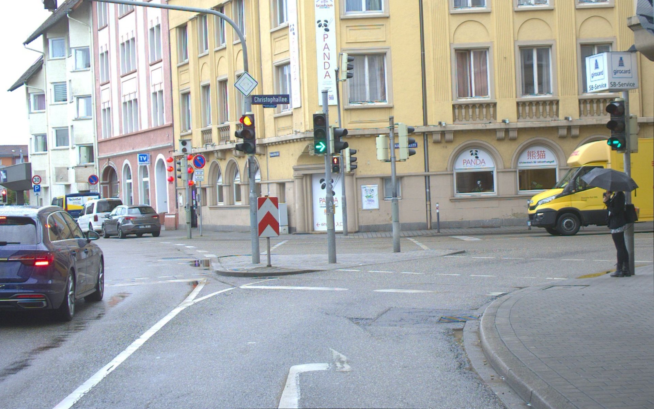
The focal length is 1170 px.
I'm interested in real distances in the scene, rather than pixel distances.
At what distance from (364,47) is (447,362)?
1306 inches

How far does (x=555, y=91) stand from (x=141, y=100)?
2892cm

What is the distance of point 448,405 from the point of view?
27.2 feet

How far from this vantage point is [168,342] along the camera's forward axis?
38.6ft

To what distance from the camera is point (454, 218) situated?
1690 inches

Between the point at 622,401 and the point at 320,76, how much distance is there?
35625mm

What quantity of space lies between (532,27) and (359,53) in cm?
638

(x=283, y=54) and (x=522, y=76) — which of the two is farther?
(x=283, y=54)

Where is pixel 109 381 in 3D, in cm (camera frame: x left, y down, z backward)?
(174, 145, -940)

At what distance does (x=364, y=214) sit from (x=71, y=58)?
4151 centimetres

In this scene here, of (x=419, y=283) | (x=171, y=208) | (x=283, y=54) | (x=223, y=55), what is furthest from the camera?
(x=171, y=208)

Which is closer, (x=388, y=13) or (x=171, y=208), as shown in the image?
(x=388, y=13)

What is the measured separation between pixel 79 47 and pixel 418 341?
69396 millimetres

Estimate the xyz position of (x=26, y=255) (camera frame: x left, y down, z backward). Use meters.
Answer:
(3.41, 0.63, -13.34)

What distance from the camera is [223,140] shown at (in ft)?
170

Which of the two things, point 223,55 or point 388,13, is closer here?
point 388,13

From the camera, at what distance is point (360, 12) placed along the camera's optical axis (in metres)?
43.0

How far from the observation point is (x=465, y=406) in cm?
829

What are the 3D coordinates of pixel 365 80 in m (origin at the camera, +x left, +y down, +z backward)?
(-1.50, -4.42, -43.43)

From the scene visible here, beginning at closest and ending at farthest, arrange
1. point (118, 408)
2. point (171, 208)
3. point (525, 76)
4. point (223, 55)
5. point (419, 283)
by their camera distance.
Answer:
1. point (118, 408)
2. point (419, 283)
3. point (525, 76)
4. point (223, 55)
5. point (171, 208)

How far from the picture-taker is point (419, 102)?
140 feet

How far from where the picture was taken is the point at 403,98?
4283cm

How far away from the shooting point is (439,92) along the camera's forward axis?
140 feet
